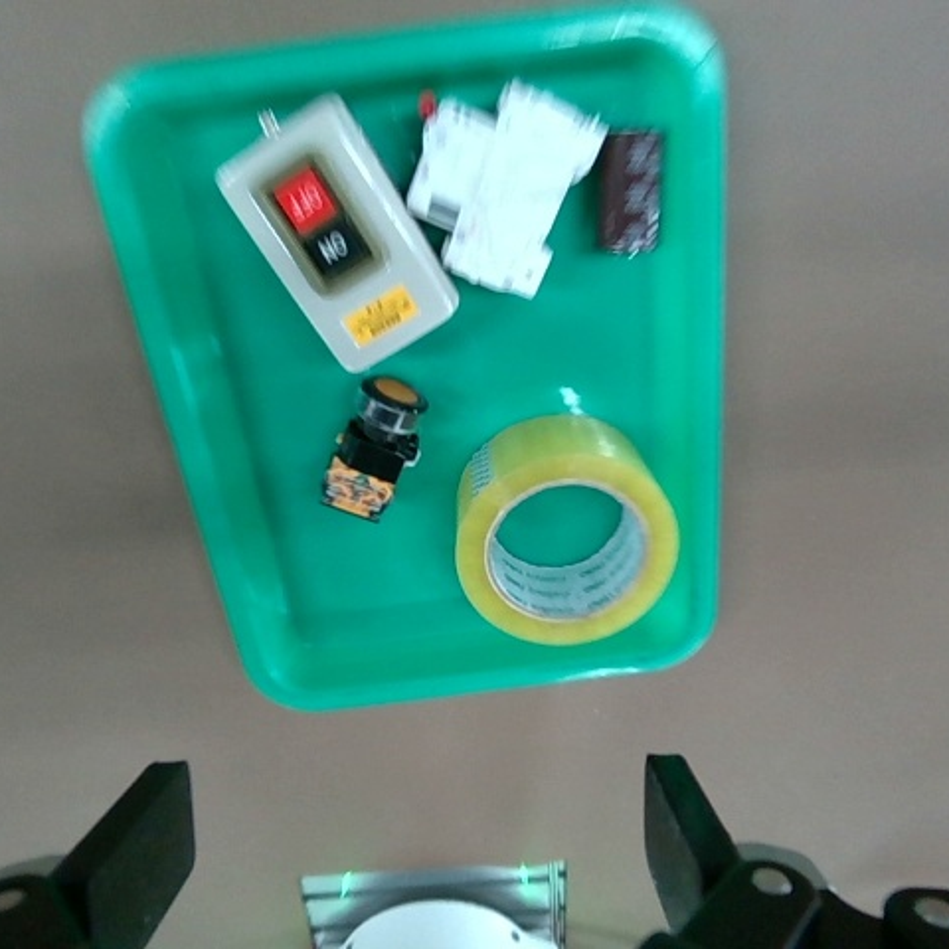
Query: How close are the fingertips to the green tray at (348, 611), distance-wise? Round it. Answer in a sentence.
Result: The gap from the gripper tips to the green tray is around 29 centimetres.
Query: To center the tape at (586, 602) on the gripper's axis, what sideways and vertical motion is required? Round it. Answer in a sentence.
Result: The gripper should go 7 centimetres to the right and 2 centimetres down.
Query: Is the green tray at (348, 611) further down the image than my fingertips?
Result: No.
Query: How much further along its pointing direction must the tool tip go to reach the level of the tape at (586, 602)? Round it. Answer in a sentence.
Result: The fingertips would draw level with the tape after a forward move of 24 centimetres.
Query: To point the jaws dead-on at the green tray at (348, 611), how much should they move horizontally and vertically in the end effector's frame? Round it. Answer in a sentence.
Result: Move the gripper 6 centimetres to the left and 4 centimetres down.
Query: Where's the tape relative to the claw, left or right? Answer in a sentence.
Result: Compared with the jaws, the tape is off to the right.
